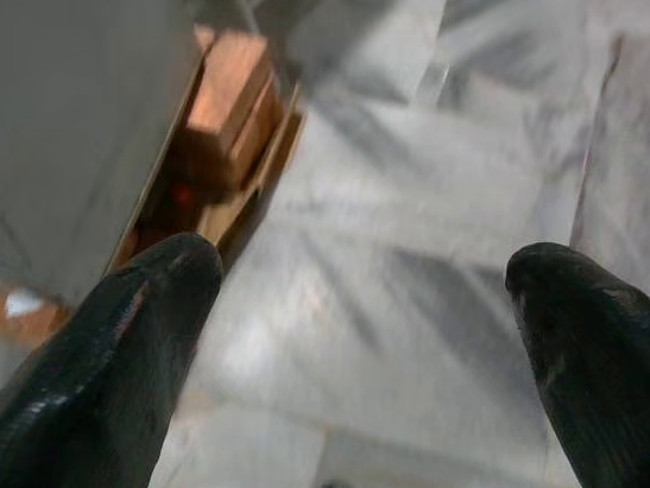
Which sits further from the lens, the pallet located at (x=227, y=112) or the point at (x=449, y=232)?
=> For the point at (x=449, y=232) versus the pallet located at (x=227, y=112), the deeper object is the point at (x=449, y=232).
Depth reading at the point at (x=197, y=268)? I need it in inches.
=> The distance from the camera to the point at (x=197, y=268) comes out to 3.7 inches.
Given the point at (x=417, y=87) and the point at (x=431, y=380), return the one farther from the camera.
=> Of the point at (x=417, y=87) and the point at (x=431, y=380), the one sitting further away is the point at (x=417, y=87).
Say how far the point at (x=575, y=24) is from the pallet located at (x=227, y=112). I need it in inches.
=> The direct distance between the point at (x=575, y=24) and the pallet located at (x=227, y=112) works out to 31.6 inches.
